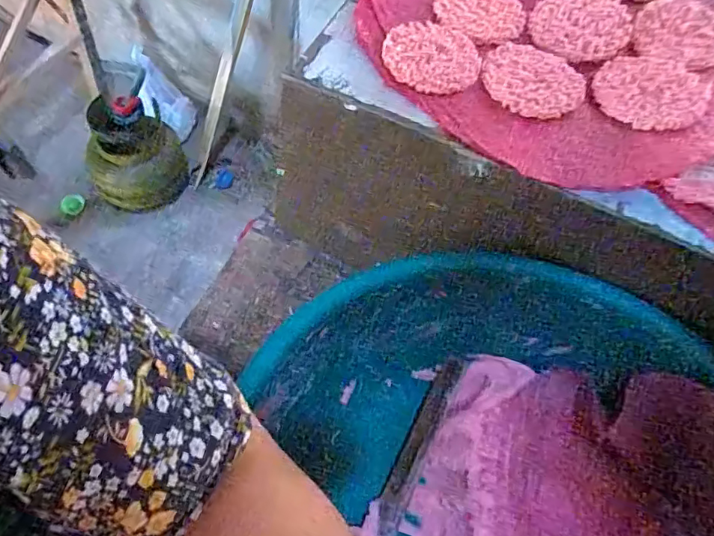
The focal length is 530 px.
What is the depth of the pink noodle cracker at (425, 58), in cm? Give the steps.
Edges: (380, 57), (481, 57)
True span: about 8.5 cm
Span in pixels = 481 - 380 = 101 px
Depth = focal length * true span / span in pixels = 530 * 8.5 / 101 = 44.6 cm
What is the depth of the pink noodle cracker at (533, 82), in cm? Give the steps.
Edges: (483, 60), (583, 102)
True span: about 8.9 cm
Span in pixels = sqrt((583 - 483)^2 + (102 - 60)^2) = 108 px
Depth = focal length * true span / span in pixels = 530 * 8.9 / 108 = 43.7 cm
